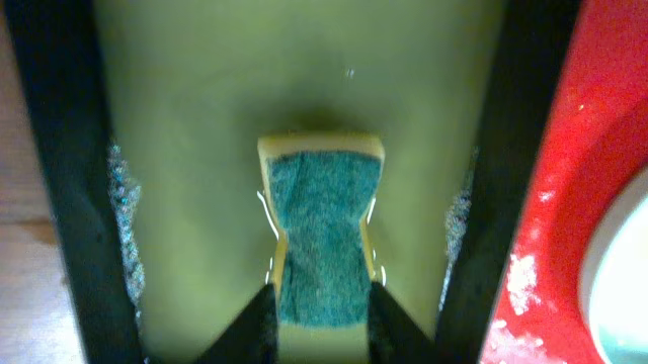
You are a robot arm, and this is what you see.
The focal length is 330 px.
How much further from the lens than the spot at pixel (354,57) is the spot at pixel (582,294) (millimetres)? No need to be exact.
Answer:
42 millimetres
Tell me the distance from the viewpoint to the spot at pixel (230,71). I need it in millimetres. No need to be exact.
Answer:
145 millimetres
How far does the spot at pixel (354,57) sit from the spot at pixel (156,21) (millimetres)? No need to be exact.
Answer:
86 millimetres
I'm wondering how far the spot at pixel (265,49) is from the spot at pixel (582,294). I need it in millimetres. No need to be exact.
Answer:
218 millimetres
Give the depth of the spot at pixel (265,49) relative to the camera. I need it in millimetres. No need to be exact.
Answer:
143 millimetres
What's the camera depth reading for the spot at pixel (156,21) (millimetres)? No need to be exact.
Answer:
137 millimetres
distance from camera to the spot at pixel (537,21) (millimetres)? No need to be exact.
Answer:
127 millimetres
